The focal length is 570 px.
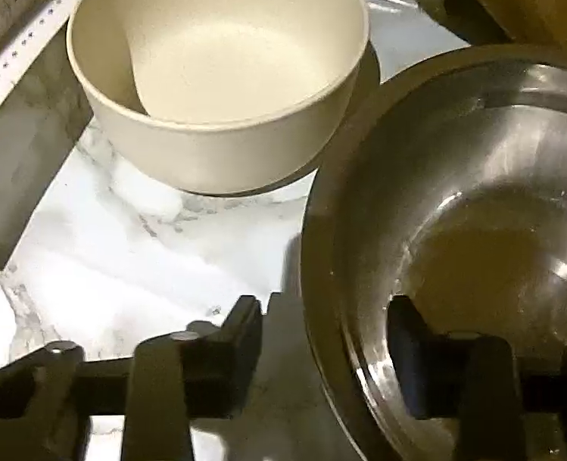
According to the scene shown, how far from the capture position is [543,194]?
201 millimetres

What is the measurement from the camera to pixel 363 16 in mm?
196

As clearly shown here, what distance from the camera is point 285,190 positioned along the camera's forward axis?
23.0 centimetres

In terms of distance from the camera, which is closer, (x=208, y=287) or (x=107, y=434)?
(x=107, y=434)

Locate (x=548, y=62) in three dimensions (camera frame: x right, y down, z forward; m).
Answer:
(0.098, -0.061, 0.189)

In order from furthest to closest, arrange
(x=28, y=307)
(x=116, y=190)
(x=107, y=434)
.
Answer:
(x=116, y=190) → (x=28, y=307) → (x=107, y=434)

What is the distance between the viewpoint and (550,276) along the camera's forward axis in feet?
0.638

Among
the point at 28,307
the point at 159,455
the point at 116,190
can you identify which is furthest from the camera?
the point at 116,190

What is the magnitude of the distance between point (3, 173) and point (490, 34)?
0.244m

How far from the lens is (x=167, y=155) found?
191 millimetres

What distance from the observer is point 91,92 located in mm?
176

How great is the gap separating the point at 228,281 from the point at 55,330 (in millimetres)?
68

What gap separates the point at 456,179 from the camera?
196 mm

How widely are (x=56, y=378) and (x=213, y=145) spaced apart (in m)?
0.111

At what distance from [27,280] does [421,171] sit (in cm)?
15.3

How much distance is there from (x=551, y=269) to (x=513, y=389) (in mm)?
131

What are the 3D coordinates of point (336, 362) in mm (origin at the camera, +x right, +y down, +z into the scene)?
(13, 34, 145)

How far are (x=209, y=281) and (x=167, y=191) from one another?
0.043 meters

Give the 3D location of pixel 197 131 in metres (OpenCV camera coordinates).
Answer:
(-0.027, -0.030, 0.174)

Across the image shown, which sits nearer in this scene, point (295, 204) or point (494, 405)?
point (494, 405)

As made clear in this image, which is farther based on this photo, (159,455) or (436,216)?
(436,216)

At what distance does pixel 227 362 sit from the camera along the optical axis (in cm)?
10.5

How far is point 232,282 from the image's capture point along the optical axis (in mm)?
211
